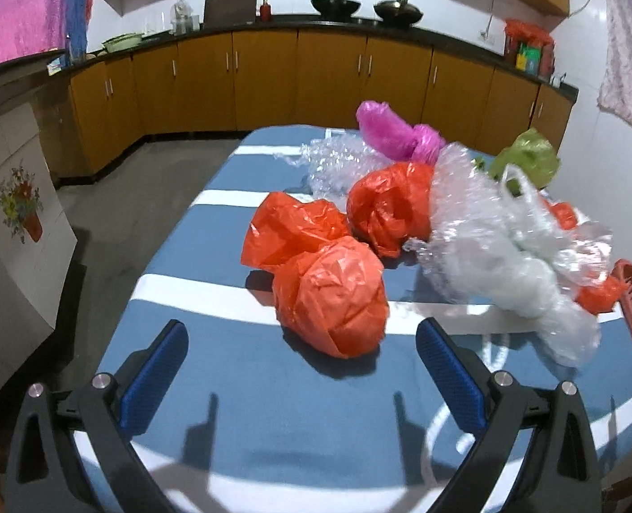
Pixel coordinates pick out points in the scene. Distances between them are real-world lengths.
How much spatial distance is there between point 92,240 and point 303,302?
125.2 cm

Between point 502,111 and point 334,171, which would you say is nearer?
point 334,171

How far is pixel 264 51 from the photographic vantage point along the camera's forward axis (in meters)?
1.191

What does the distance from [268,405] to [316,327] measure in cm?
5.4

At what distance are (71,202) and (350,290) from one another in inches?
69.63

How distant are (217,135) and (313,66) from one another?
799 mm

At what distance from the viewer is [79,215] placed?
1.035 m

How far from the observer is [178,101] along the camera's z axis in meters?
1.400

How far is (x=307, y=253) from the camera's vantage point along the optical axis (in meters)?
0.149

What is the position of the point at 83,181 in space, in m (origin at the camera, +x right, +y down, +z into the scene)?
(-1.505, -0.476, 1.268)

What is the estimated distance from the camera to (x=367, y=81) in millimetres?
1287

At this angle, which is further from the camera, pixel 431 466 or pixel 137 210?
pixel 137 210

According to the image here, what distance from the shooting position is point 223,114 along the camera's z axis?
1.474 m

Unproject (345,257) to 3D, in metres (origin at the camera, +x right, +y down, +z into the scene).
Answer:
(0.015, 0.000, 0.137)

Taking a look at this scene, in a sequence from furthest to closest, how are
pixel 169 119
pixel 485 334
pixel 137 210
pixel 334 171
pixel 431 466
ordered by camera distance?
pixel 169 119 → pixel 137 210 → pixel 334 171 → pixel 485 334 → pixel 431 466

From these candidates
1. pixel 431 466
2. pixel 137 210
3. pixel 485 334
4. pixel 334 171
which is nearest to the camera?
pixel 431 466

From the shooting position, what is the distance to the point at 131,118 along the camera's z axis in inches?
53.62

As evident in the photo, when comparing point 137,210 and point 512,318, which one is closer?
point 512,318

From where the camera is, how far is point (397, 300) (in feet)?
0.642

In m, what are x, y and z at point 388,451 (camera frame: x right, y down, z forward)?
(0.040, 0.106, 0.119)

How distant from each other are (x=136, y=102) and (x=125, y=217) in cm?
97.4

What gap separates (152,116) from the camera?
1.466 m

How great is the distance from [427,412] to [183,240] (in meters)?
0.233
